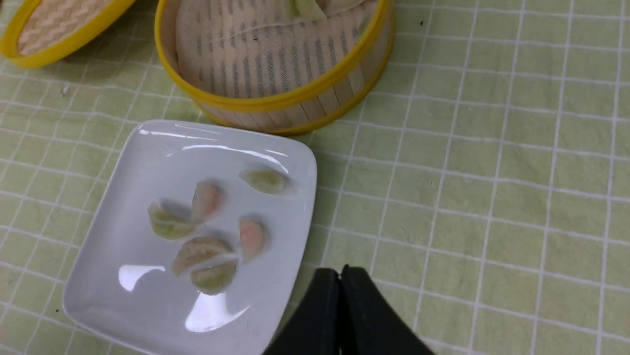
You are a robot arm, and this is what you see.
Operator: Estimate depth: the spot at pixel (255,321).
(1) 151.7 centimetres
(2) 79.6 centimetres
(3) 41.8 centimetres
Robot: 3
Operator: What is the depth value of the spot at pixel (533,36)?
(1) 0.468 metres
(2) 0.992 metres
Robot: 1
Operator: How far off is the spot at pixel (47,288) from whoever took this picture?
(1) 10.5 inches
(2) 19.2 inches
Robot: 2
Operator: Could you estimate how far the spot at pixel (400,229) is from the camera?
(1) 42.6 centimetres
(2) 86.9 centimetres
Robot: 1
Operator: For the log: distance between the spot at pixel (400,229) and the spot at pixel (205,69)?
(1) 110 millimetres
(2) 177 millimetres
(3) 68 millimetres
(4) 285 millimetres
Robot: 4
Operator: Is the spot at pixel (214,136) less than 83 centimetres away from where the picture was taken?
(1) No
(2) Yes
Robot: 2
